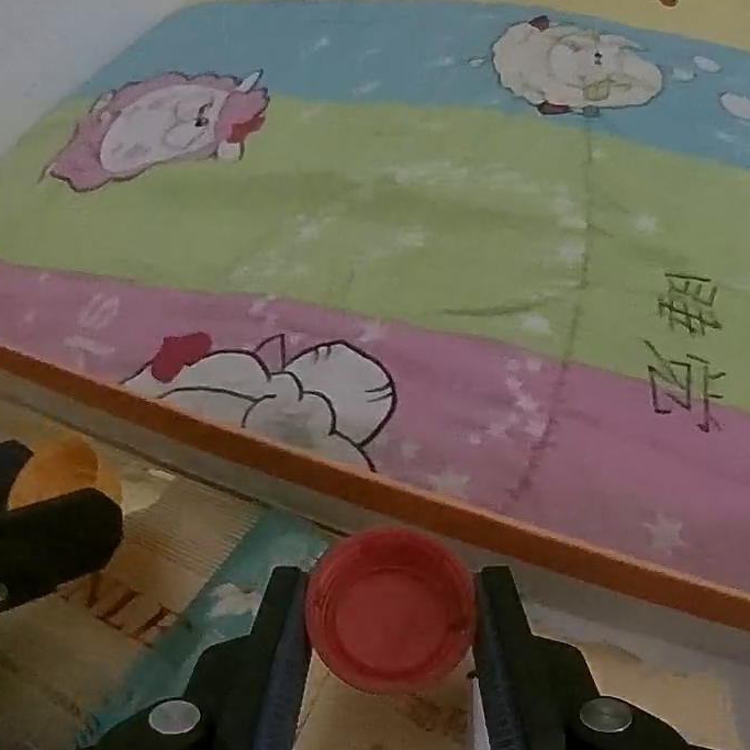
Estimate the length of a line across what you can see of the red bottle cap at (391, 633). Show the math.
Physical span: about 2.9 cm
Edge pixels: (387, 527), (394, 692)
Span in pixels = sqrt((394 - 387)^2 + (692 - 527)^2) = 165 px
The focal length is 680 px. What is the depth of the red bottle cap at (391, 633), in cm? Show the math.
Depth = focal length * physical span / span in pixels = 680 * 2.9 / 165 = 12.0 cm
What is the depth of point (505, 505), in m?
0.169
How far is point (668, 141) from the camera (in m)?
0.253
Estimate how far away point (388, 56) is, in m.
0.310
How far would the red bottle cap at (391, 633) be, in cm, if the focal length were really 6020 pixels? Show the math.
Depth = focal length * physical span / span in pixels = 6020 * 2.9 / 165 = 105.8 cm
